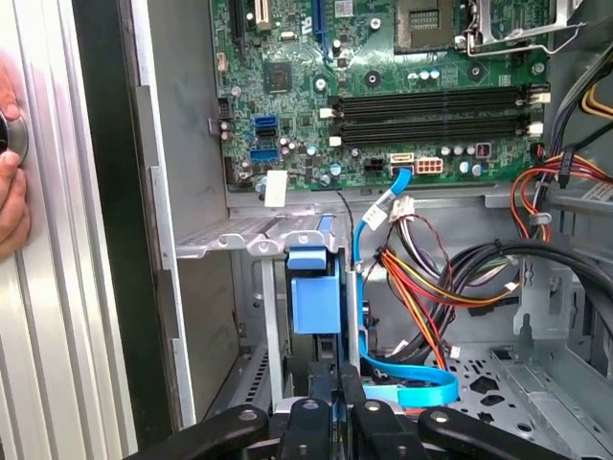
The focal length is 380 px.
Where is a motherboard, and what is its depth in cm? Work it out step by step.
Pixel: (341, 93)
Edge pixels: (218, 96), (547, 86)
Size in pixels = sqrt((547 - 218)^2 + (96 - 86)^2) = 329 px
True size ≈ 23.9 cm
Depth = focal length * true size / size in pixels = 380 * 23.9 / 329 = 27.6 cm
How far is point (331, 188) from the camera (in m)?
0.300
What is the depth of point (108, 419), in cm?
37.7
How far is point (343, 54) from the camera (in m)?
0.282
